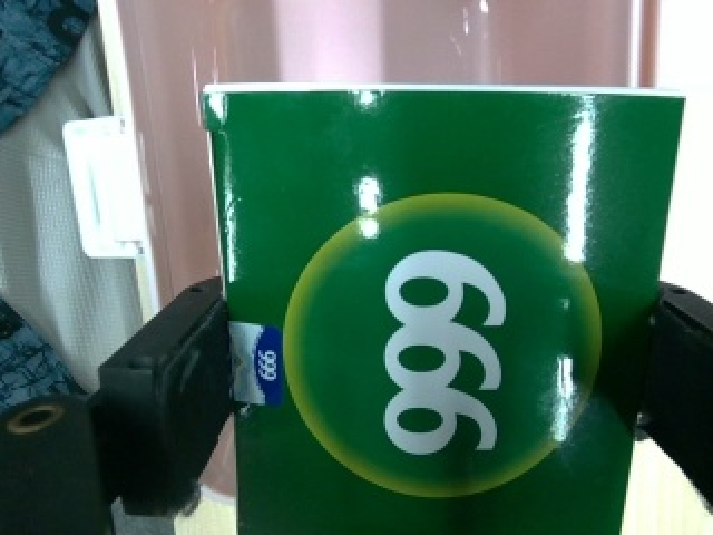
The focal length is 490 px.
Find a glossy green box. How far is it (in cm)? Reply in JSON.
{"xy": [442, 215], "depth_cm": 7.6}
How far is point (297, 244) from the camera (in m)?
0.078
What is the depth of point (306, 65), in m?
0.265
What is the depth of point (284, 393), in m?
0.084
